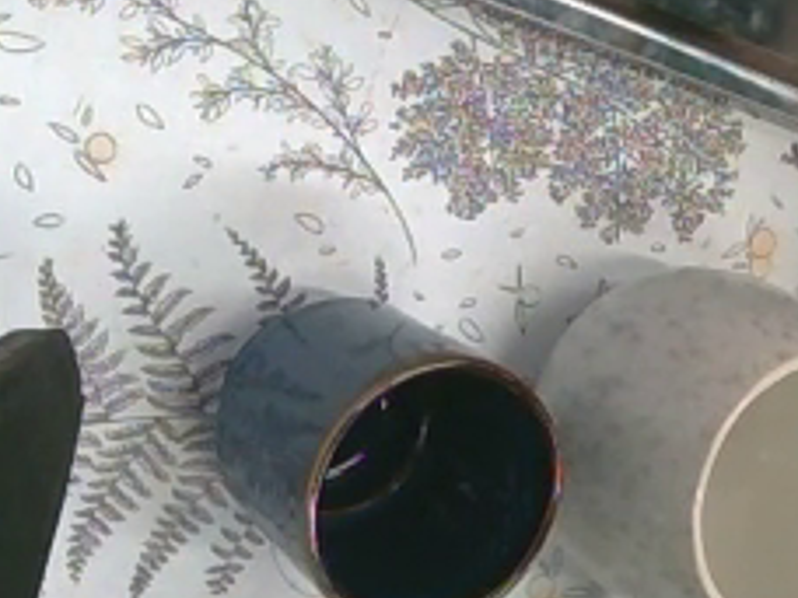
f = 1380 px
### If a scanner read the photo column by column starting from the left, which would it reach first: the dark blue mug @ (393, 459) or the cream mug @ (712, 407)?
the dark blue mug

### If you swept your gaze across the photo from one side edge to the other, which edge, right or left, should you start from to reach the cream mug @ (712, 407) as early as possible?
right

